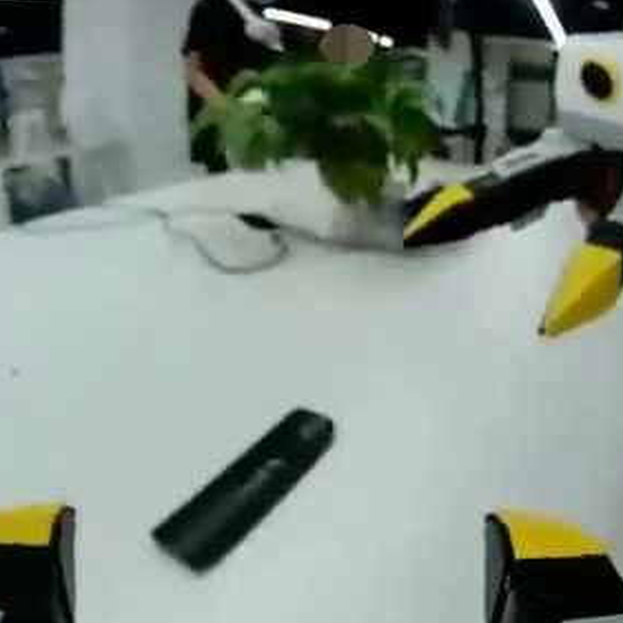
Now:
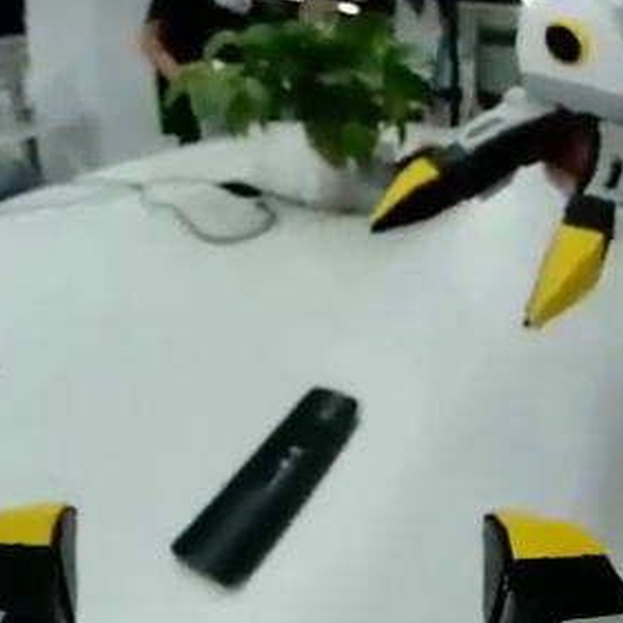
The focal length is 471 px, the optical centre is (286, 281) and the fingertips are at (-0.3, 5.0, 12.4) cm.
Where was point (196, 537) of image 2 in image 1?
[174, 527]
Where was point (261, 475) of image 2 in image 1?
[238, 480]
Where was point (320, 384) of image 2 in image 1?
[303, 406]
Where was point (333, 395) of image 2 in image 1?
[315, 416]
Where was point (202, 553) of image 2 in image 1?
[180, 542]
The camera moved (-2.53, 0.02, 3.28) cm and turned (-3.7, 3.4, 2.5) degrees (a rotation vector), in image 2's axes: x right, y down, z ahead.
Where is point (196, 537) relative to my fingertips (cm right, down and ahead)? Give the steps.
In image 1: (174, 527)
Lens distortion: too large to triangulate
Estimated depth: about 20.4 cm
Right of the camera: about -4.4 cm
Down from the camera: about 12.6 cm
From the fingertips = (right, down, depth) - fingertips = (-4.4, 12.6, 20.4) - (-0.3, 5.0, 12.4) = (-4.1, 7.6, 8.0) cm
Is that point where the fingertips would close? no
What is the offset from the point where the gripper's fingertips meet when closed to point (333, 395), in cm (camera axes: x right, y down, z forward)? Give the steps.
In image 1: (315, 416)
Lens distortion: small
Corrected for the turn = (315, 416) rotated by (3.7, -3.4, -2.5) degrees = (292, 383)
Parallax in x = 292 - 333 = -41 px
Pixels from centre = 292 - 286 = 6 px
Depth = (focal length * move right - pixels from centre * move ahead) / parallax = (471 * (-2.53) - 6 * 3.28) / (-41) = (-1191.63 - 19.68) / (-41) = -1211.31 / (-41) = 29.5 cm
Right of the camera: about 3.1 cm
Down from the camera: about 7.3 cm
From the fingertips = (right, down, depth) - fingertips = (3.1, 7.3, 29.5) - (-0.3, 5.0, 12.4) = (3.4, 2.3, 17.1) cm
Is that point where the fingertips would close? no
